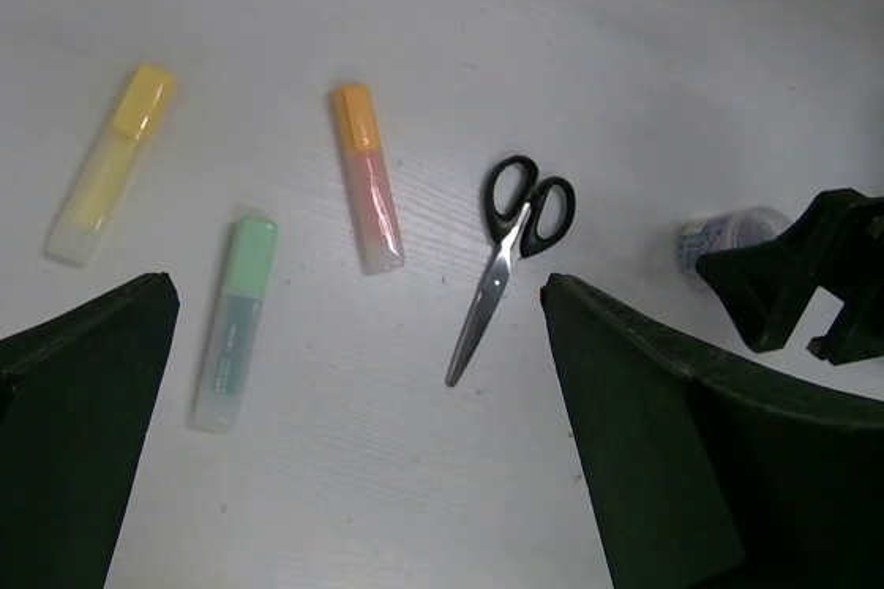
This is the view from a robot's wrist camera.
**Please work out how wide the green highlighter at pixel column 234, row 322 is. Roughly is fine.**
approx. 1 in

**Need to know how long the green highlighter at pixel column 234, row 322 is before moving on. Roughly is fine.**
approx. 5 in

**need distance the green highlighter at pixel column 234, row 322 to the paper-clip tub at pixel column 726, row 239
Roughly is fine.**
approx. 13 in

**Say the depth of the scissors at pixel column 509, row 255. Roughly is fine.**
approx. 16 in

